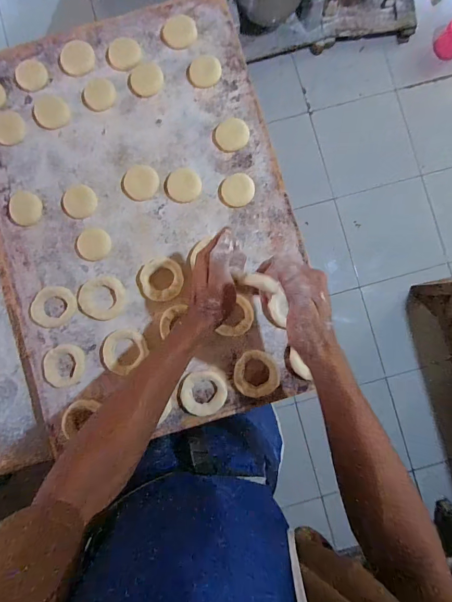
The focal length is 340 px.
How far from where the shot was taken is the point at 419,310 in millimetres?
1391

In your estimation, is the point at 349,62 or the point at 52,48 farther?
the point at 349,62

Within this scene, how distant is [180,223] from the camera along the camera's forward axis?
1.584ft

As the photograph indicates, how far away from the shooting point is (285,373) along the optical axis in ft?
1.561

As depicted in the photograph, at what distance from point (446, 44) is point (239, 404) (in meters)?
1.869

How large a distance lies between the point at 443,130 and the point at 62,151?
1.588 meters

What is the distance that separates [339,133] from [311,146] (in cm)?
13.1

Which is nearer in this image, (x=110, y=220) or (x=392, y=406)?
(x=110, y=220)

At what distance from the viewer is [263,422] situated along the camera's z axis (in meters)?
0.560

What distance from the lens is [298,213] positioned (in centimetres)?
142.0

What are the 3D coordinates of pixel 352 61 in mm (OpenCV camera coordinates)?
(561, -1066, 1504)

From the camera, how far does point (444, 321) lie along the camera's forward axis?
1.326 metres

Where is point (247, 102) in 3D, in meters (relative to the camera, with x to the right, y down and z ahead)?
(0.031, -0.295, 0.496)

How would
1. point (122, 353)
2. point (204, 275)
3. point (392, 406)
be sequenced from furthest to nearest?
point (392, 406)
point (122, 353)
point (204, 275)

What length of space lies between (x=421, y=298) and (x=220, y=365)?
1.207 metres

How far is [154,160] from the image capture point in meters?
0.487

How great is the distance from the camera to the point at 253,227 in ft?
1.597

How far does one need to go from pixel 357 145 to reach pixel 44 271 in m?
1.432

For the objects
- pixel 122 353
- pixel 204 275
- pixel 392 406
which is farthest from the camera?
pixel 392 406

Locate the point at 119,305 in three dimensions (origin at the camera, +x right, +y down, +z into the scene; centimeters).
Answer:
(-15.3, 0.7, 47.4)

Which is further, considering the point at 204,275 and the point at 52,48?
the point at 52,48

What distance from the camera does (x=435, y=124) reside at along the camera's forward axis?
144.4cm

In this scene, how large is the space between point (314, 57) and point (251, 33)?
0.987ft
